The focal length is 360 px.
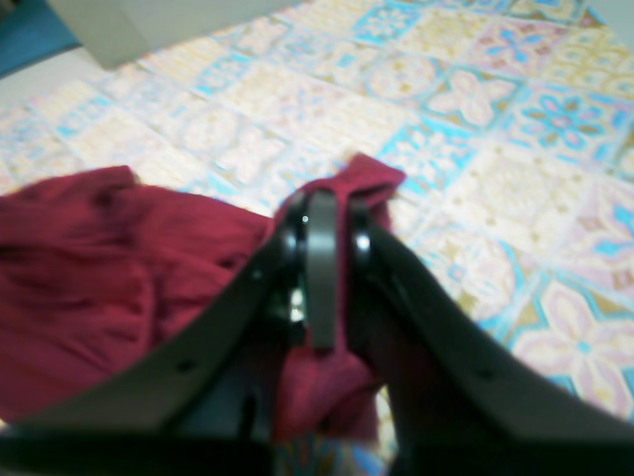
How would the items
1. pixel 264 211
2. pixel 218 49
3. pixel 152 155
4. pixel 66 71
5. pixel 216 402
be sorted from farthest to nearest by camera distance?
pixel 66 71 > pixel 218 49 > pixel 152 155 > pixel 264 211 > pixel 216 402

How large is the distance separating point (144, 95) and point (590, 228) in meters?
0.597

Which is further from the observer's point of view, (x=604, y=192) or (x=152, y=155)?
(x=152, y=155)

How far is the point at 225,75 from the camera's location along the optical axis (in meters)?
0.527

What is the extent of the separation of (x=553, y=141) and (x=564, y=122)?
0.025m

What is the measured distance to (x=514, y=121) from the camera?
12.91 inches

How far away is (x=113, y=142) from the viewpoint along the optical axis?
0.519 m

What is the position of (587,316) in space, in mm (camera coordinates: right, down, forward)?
(175, 51, 225)

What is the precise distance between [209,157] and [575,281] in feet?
1.253

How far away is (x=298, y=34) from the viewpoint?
53.2 centimetres

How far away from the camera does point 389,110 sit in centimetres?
38.7

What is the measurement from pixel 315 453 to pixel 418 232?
0.587 feet

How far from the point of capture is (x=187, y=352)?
63 mm

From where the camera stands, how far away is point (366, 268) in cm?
9.3

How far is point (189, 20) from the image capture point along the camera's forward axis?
597 millimetres

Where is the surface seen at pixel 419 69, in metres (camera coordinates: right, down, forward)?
(0.118, -0.193, 0.410)

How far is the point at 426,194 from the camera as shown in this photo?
313mm

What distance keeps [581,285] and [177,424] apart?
0.273 m

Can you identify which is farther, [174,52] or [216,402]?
[174,52]

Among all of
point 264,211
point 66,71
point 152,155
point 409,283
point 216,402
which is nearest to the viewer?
point 216,402

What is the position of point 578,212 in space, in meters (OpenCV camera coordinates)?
(0.198, -0.019, 0.263)

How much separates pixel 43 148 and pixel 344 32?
0.483 m

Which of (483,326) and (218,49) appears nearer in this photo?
(483,326)
